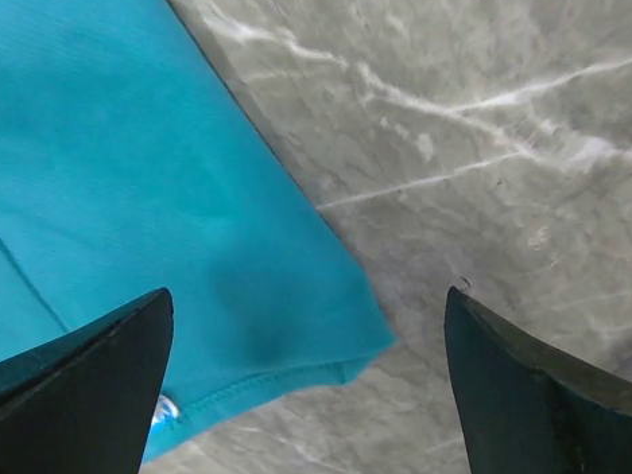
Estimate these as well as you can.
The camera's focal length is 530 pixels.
(1) Exercise: find the lateral displacement from the fingertips to the teal cloth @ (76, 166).
A) 7 centimetres to the left
B) 7 centimetres to the right
Solution: A) 7 centimetres to the left
(2) What advance is still needed to bring the fingertips level with the teal cloth?
A) 4 centimetres
B) 2 centimetres
Solution: A) 4 centimetres
